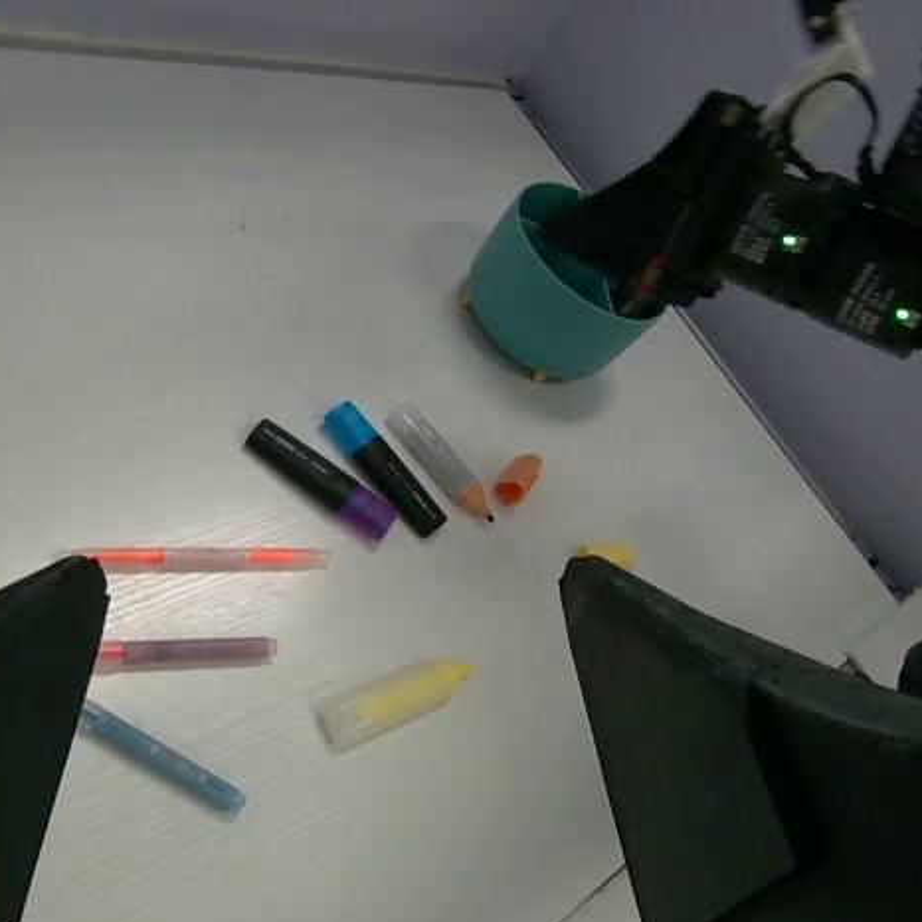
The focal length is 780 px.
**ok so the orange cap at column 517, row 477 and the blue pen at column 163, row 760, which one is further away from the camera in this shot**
That would be the orange cap.

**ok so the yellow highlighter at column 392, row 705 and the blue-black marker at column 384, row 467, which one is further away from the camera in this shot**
That would be the blue-black marker.

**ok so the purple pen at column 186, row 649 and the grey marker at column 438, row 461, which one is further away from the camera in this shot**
That would be the grey marker.

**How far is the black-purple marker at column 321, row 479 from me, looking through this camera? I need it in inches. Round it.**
19 in.

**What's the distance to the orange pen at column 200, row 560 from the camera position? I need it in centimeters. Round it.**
Roughly 43 cm from the viewpoint.

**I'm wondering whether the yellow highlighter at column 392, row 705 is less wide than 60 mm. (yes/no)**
Yes

